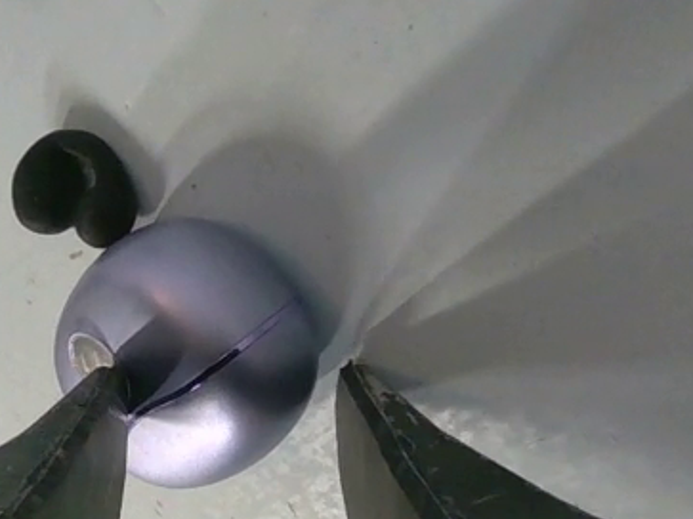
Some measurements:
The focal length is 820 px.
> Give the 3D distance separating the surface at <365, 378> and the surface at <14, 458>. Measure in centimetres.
Around 6 centimetres.
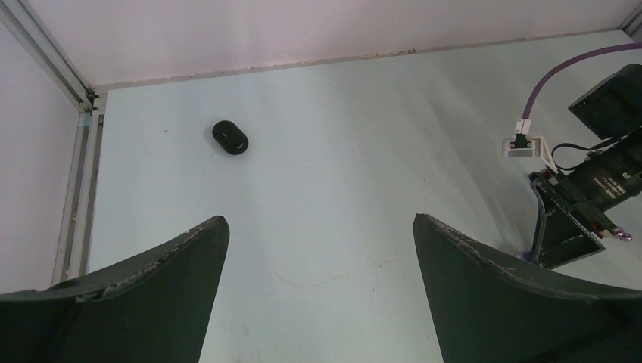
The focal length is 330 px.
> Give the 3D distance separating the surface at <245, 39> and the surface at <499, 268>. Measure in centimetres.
Around 58 centimetres.
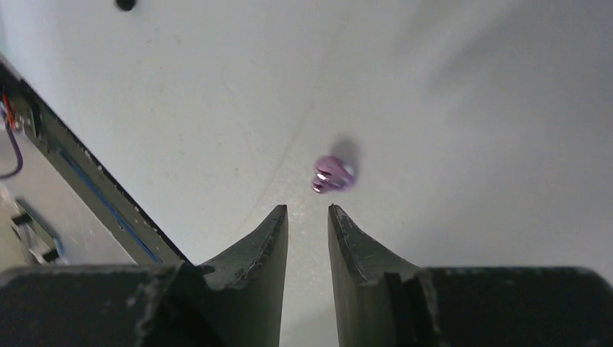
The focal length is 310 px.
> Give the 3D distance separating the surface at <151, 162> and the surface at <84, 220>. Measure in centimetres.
Around 30 centimetres.
